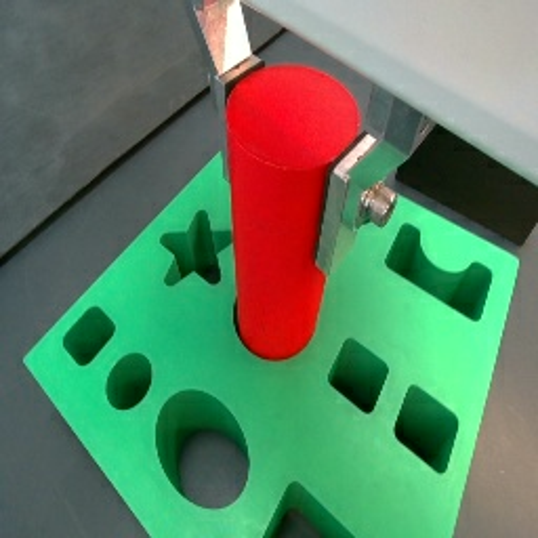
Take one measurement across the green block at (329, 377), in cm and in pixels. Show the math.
Actual size: about 24.9 cm
Edges: (60, 319), (481, 410)
Apparent size = sqrt((481 - 60)^2 + (410 - 319)^2) = 431 px
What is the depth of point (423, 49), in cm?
6.4
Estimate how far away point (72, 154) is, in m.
0.336
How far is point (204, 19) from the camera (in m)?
0.122
